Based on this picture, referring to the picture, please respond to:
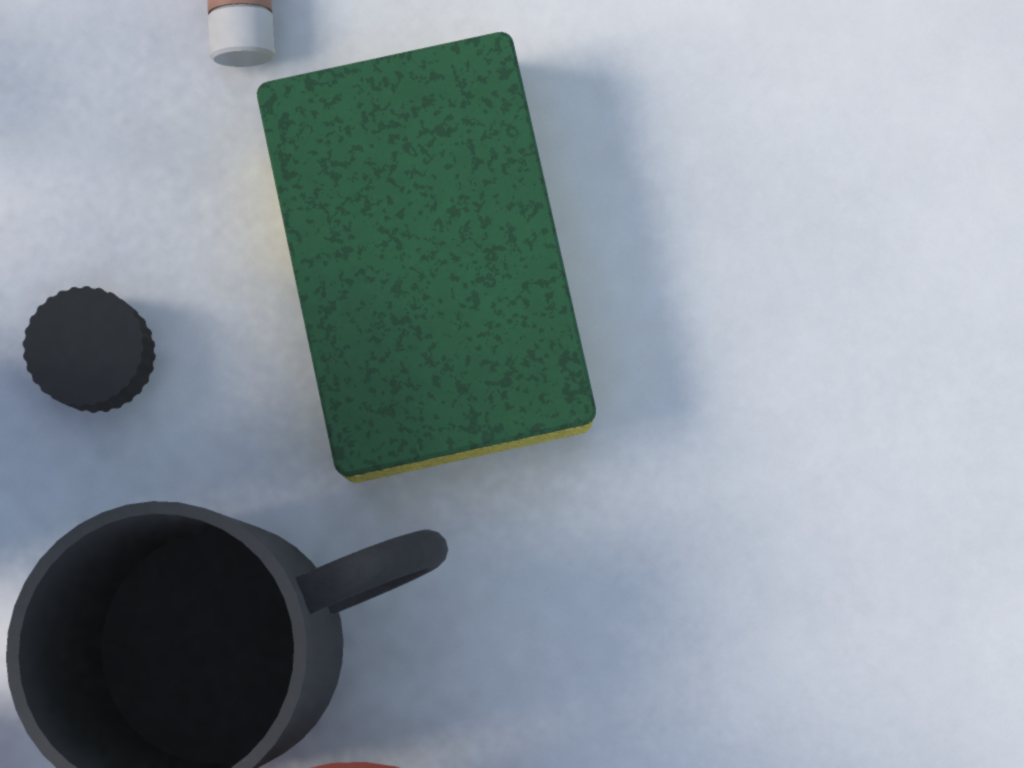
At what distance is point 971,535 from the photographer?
57.8cm

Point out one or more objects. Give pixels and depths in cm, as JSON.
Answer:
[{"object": "mug", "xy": [187, 637], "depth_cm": 57.2}, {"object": "cap", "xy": [89, 349], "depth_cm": 56.6}]

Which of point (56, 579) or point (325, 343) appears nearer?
point (56, 579)

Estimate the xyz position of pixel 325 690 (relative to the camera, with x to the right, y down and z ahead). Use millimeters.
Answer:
(-50, 82, 542)

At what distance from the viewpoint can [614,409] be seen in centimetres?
58.3

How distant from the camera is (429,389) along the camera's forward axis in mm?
551

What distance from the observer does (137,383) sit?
1.889 ft

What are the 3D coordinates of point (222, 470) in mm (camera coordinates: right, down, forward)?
(-83, 25, 581)

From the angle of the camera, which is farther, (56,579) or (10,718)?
(10,718)

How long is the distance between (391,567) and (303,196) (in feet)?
0.388

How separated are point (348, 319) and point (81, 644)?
0.372ft

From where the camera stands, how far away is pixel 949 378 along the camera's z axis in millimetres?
584

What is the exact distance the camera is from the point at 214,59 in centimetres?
58.5

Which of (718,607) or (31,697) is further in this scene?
(718,607)

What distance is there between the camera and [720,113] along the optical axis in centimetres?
59.3

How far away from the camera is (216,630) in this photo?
57.2 centimetres

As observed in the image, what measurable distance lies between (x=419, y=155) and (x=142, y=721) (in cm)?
17.7

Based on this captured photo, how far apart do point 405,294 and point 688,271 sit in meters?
0.088
